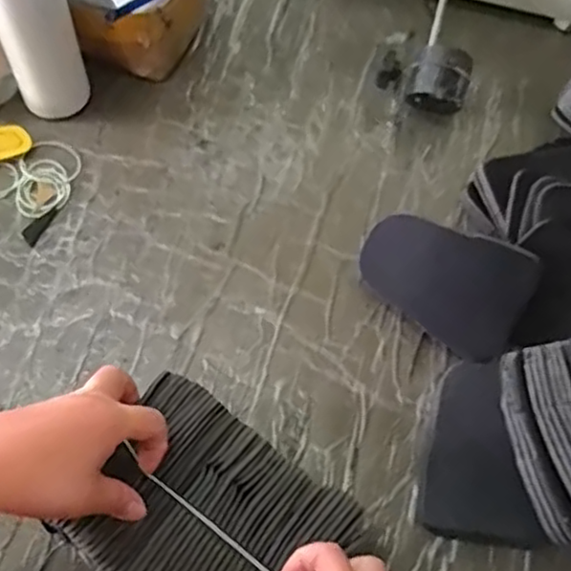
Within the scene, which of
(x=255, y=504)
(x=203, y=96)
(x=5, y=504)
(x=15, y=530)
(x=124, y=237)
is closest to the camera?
(x=5, y=504)

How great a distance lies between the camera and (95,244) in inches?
24.07

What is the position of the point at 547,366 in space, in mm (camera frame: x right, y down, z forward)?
(192, 60, 500)

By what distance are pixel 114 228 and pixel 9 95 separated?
18.4 centimetres

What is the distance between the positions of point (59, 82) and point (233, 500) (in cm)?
41.9

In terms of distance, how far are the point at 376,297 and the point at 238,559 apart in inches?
10.59

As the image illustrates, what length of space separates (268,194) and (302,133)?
0.08m

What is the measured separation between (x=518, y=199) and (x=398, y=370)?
0.578ft

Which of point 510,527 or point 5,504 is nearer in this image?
point 5,504

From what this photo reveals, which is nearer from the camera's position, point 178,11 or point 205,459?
point 205,459

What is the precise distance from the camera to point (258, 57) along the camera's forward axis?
706 millimetres

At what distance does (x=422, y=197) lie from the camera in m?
0.65

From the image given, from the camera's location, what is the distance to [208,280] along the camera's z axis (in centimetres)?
60.0

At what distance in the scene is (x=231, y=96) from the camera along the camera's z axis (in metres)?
0.69

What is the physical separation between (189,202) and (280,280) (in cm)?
11.6

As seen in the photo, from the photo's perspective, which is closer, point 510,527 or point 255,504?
point 255,504

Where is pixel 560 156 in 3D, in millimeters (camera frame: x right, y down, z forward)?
(248, -115, 627)

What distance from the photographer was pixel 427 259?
579 millimetres

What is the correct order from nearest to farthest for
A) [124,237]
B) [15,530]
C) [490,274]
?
[15,530], [490,274], [124,237]

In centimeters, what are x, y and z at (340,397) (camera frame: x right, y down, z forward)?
(4.6, 9.4, 56.3)

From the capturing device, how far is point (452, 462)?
0.61 metres

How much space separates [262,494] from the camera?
0.45m

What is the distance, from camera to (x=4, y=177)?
629 millimetres
